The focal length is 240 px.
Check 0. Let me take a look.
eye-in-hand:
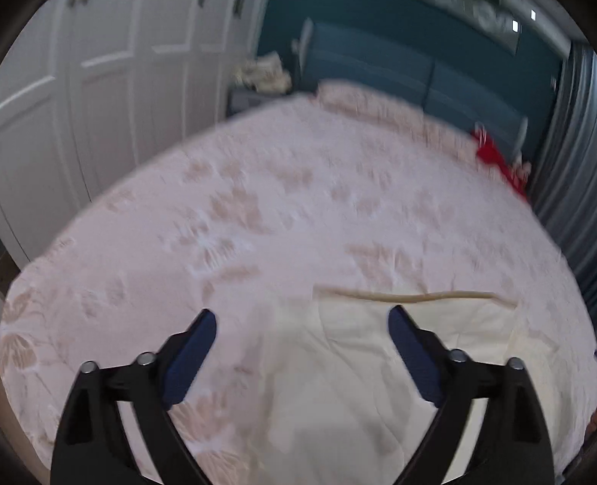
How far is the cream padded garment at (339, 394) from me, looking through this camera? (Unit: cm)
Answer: 19.3
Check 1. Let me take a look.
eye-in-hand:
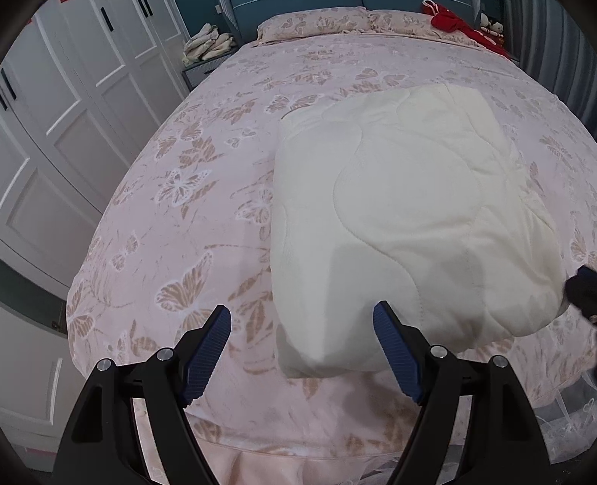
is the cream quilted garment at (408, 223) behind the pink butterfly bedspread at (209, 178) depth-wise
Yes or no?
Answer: no
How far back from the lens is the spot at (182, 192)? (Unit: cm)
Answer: 37.0
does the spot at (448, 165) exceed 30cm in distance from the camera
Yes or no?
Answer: no
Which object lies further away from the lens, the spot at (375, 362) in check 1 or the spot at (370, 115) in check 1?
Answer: spot at (370, 115) in check 1
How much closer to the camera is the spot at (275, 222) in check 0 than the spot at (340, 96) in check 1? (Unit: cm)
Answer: 9.1
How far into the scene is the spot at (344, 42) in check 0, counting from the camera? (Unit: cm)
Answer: 118.1
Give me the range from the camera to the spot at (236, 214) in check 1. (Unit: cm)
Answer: 31.7
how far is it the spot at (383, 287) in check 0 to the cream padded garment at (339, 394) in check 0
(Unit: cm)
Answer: 16.7
